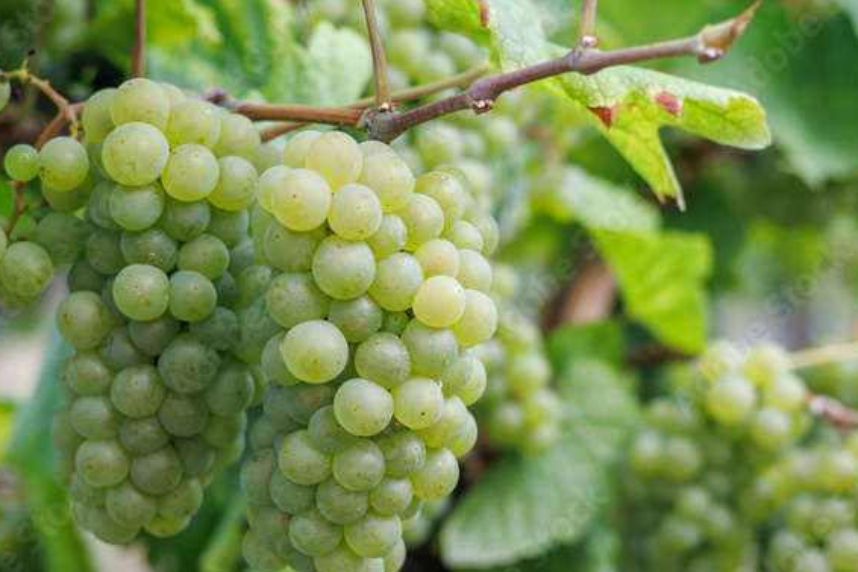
Operator: Give me the depth of the surface at column 337, row 179. [centimetres] A rough figure will do. Reply in plain English.
Robot: The surface at column 337, row 179 is at a depth of 31 centimetres.
Operator: Quick one: depth of the surface at column 394, row 393 in centimetres? A rough figure will do. Reply in plain English.
Robot: Seen from the camera, the surface at column 394, row 393 lies at a depth of 31 centimetres.
Operator: How far back from the lens is the bunch of green grapes near column 155, row 307 in centimetres? A rough figure will do. Reply in plain English.
Robot: The camera is separated from the bunch of green grapes near column 155, row 307 by 32 centimetres.
Operator: What distance separates the surface at column 120, row 414 from the camera in centimetres? A rough figure will do. Reply in plain English.
Robot: The estimated depth of the surface at column 120, row 414 from the camera is 34 centimetres.
